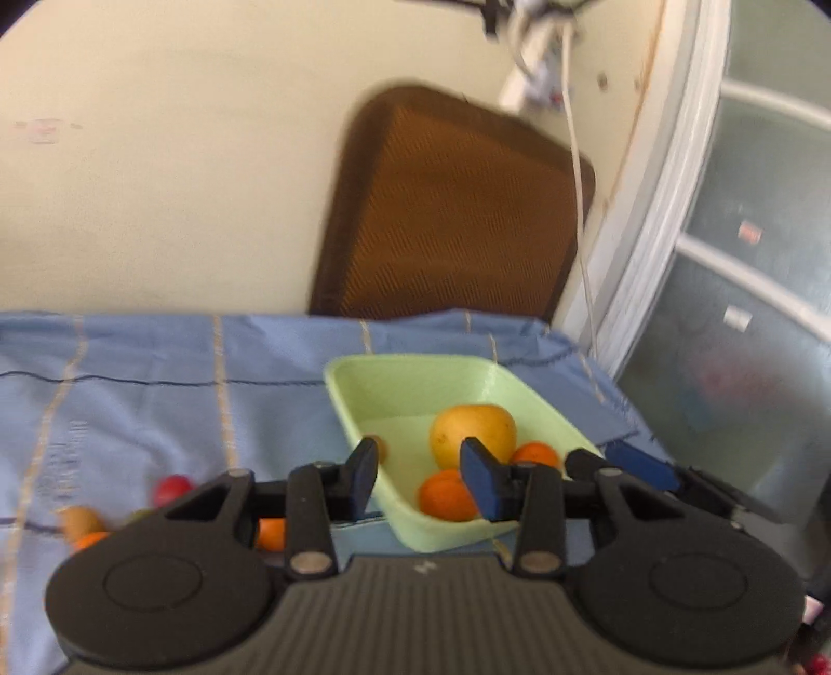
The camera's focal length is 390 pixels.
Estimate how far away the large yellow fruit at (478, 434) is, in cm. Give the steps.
Actual size ≈ 6.0 cm
Opposite edges: (429, 440), (515, 431)
Size in pixels = √((515 − 429)² + (440 − 431)²) = 86 px
Depth = focal length × actual size ÷ size in pixels = 390 × 6.0 ÷ 86 = 27.2 cm
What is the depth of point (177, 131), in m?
0.256
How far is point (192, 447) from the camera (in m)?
0.227
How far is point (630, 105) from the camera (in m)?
0.456
